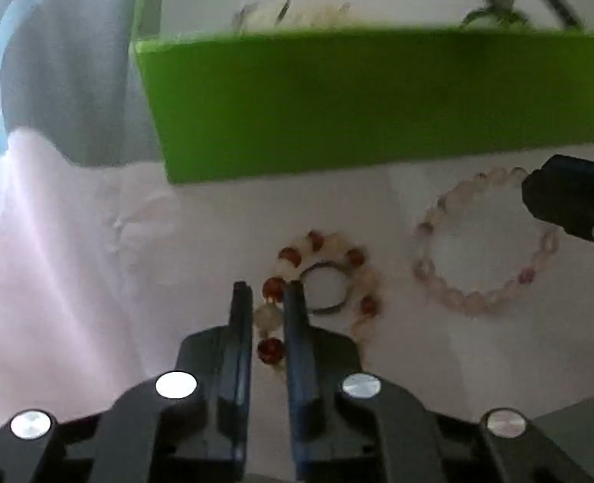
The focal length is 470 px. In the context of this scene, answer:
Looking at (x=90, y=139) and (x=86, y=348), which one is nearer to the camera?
(x=86, y=348)

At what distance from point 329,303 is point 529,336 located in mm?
79

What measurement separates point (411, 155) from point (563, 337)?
10.0cm

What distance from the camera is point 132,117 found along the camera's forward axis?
20.3 centimetres

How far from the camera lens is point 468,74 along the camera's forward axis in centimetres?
15.4

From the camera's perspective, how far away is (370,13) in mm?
250

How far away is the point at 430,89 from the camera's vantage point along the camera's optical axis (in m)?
0.159

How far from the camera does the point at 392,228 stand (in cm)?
18.3

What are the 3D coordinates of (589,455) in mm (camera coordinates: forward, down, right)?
(139, 84, 110)

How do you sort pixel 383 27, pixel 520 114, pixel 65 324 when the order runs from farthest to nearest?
pixel 520 114 > pixel 65 324 > pixel 383 27

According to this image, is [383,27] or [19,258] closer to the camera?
[383,27]

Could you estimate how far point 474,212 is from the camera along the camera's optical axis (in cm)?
18.9

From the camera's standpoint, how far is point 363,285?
0.558 ft

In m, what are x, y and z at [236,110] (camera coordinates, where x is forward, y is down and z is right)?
(0.153, -0.044, -0.020)

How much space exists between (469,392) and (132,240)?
5.34 inches

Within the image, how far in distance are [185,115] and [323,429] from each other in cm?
11.4

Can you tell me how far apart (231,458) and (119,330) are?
0.321 ft

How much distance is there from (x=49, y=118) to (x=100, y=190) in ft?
0.152

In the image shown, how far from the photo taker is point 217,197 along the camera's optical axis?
0.606 feet

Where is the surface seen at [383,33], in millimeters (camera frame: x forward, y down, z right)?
(133, -63, 28)

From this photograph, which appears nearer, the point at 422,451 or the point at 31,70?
the point at 422,451

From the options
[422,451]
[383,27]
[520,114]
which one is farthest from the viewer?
[520,114]

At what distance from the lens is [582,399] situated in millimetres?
150
